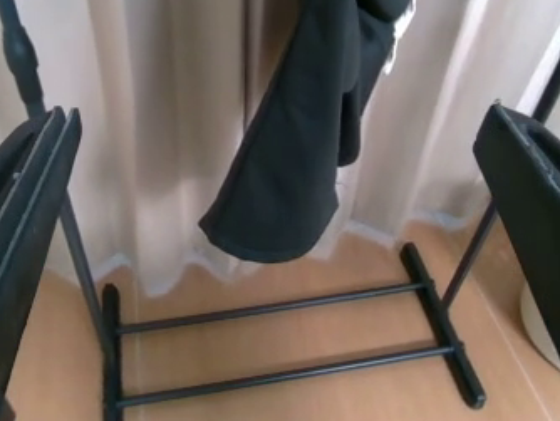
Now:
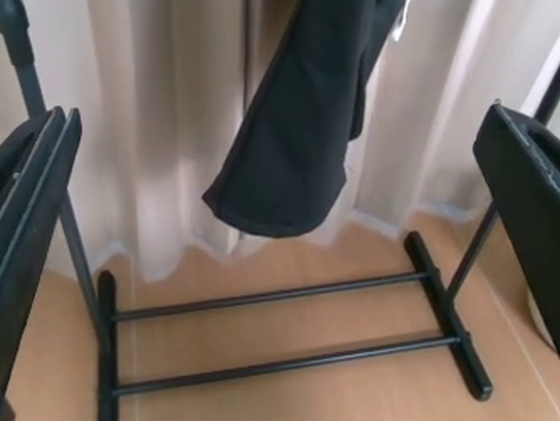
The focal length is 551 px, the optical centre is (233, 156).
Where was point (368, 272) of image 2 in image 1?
[364, 283]
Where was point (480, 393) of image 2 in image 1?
[474, 401]
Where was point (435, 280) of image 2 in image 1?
[430, 291]
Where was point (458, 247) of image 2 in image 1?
[452, 256]
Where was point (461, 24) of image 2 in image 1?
[452, 46]
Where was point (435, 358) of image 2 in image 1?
[429, 367]
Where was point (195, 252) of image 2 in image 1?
[196, 269]
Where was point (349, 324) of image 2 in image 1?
[346, 335]
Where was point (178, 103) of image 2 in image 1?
[179, 123]
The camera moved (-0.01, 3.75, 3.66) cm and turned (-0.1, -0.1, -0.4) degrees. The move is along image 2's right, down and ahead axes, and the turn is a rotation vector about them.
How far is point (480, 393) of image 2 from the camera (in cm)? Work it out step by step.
Match in image 1: (474, 401)
Lens distortion: small
Corrected for the turn = (474, 401) rotated by (0.1, 0.1, 0.4) degrees = (473, 402)
Disparity in y = 402 - 393 = 9 px, too small to triangulate
Estimated depth: about 115.7 cm
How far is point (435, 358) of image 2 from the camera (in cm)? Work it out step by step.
Match in image 1: (429, 367)
Lens distortion: small
Corrected for the turn = (429, 367) rotated by (0.1, 0.1, 0.4) degrees = (428, 367)
Disparity in y = 367 - 358 = 9 px, too small to triangulate
Estimated depth: about 123.8 cm
